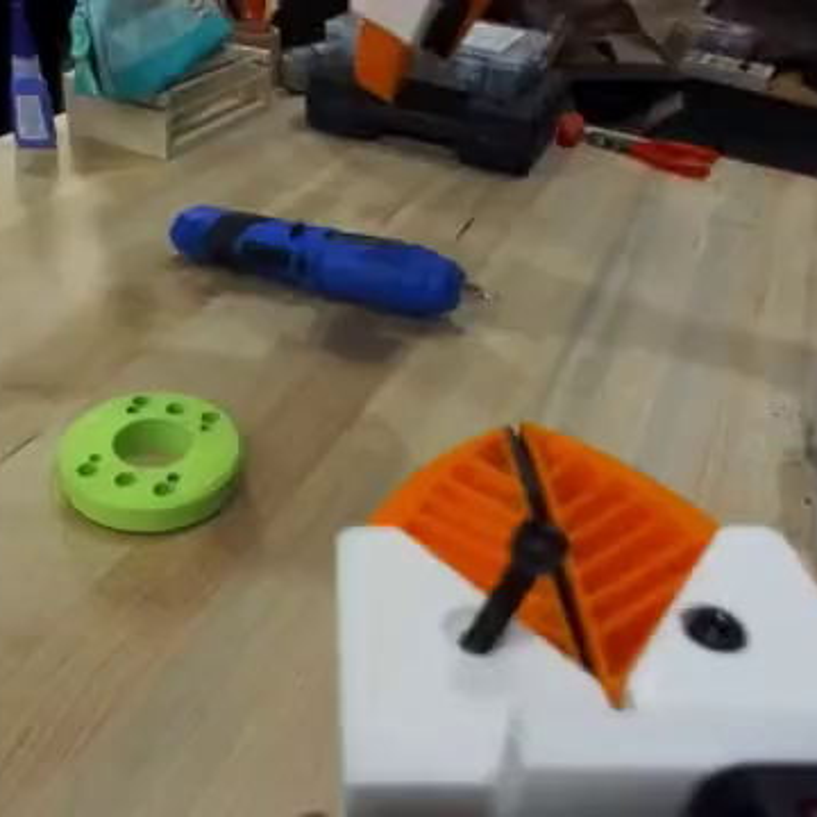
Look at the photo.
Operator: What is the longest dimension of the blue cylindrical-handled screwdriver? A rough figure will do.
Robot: At its longest, the blue cylindrical-handled screwdriver measures roughly 224mm.
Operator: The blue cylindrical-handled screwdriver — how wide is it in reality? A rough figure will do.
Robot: A grasp on the blue cylindrical-handled screwdriver requires a jaw opening of about 44mm.
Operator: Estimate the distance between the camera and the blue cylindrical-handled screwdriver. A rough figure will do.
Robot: The blue cylindrical-handled screwdriver has a depth from the camera of 540mm.
